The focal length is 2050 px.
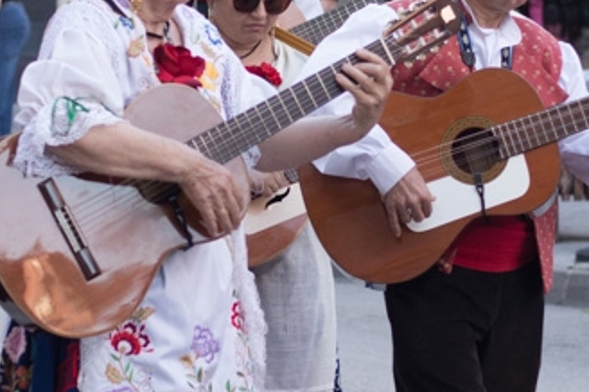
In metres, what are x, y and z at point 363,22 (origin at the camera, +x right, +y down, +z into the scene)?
(0.15, -0.39, 4.63)

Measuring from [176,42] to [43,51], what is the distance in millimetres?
312

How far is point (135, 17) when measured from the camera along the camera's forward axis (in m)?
4.34

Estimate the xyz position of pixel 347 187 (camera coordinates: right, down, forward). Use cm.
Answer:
(13, -2, 493)

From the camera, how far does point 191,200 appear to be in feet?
13.6

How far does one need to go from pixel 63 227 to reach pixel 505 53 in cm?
129

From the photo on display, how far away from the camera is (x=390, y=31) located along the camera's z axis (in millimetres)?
4487

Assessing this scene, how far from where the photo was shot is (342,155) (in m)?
4.83

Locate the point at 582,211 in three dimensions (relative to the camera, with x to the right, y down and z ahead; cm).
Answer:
(185, 10, 1330)

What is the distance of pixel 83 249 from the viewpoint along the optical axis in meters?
4.19

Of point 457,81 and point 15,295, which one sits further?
point 457,81

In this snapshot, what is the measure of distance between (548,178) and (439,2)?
556 mm

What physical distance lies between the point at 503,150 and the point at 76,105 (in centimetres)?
114

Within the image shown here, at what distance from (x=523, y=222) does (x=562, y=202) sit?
872cm

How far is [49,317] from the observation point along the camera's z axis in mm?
4119

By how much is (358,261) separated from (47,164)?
96cm

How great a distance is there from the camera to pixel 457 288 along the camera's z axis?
189 inches

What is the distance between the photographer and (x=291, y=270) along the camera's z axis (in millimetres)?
5517

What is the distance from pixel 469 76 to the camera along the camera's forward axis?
16.0 ft

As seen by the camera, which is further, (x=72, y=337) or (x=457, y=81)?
(x=457, y=81)
